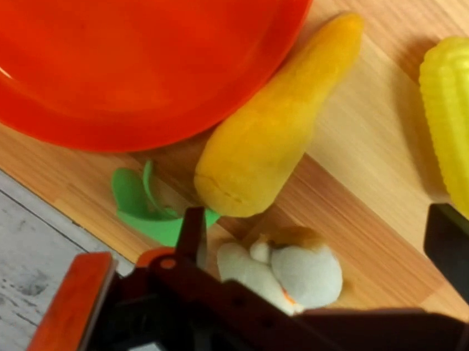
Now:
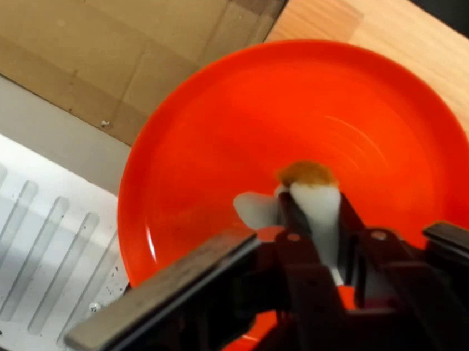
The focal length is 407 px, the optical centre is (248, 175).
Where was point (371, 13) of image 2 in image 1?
out of view
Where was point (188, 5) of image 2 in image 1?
out of view
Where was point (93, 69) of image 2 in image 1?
out of view
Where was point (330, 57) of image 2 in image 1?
out of view
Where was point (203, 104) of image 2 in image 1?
out of view
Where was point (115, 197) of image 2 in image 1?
out of view
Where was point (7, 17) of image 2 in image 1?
out of view
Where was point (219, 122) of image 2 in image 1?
out of view
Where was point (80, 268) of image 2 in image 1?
out of view
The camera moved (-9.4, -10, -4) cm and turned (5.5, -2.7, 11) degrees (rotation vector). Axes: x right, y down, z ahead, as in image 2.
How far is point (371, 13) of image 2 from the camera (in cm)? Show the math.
In image 1: out of view, so can't triangulate
Estimated depth ~ 20.5 cm
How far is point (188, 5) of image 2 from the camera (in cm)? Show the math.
In image 1: out of view, so can't triangulate
Estimated depth ~ 30.5 cm
